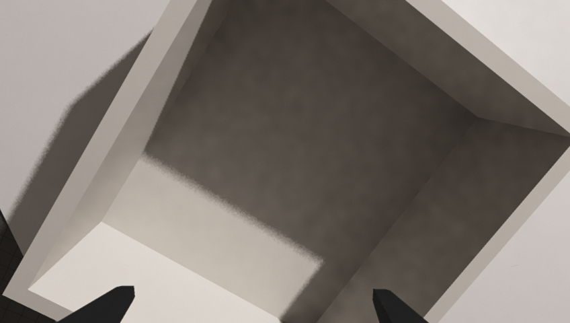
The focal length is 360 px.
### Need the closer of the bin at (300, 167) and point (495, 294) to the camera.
the bin at (300, 167)

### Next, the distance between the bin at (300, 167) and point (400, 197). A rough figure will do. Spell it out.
six centimetres

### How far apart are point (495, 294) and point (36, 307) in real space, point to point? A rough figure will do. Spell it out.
twenty-four centimetres

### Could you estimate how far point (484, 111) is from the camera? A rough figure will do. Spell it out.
seventeen centimetres

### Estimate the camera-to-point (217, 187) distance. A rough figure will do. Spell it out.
nineteen centimetres

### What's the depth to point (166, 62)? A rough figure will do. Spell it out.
twelve centimetres

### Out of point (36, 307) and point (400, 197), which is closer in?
point (36, 307)

